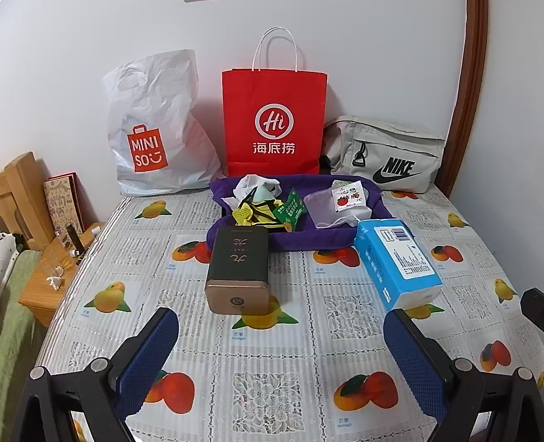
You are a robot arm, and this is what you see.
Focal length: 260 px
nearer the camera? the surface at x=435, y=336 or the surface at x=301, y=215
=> the surface at x=435, y=336
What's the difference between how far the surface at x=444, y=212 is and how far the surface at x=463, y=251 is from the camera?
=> ~0.13 m
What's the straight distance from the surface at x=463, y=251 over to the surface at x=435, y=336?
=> ~0.26 m
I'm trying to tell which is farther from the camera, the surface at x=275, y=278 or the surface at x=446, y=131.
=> the surface at x=446, y=131
